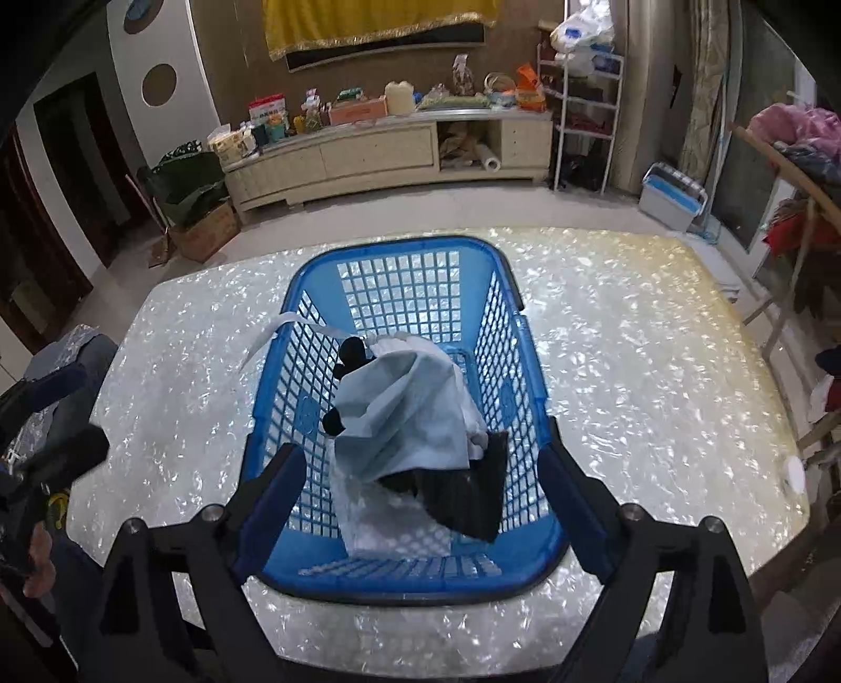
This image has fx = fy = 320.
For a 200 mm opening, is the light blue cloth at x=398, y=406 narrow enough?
yes

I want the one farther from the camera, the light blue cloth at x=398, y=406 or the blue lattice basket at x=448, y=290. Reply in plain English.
Of the pair the light blue cloth at x=398, y=406 and the blue lattice basket at x=448, y=290, the one farther out is the blue lattice basket.

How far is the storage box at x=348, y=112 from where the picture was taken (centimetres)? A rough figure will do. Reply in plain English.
From where the picture was taken, the storage box at x=348, y=112 is about 115 cm away.

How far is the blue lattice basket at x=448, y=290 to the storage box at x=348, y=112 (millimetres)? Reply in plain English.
As the crow flies, the blue lattice basket at x=448, y=290 to the storage box at x=348, y=112 is 1403 mm.

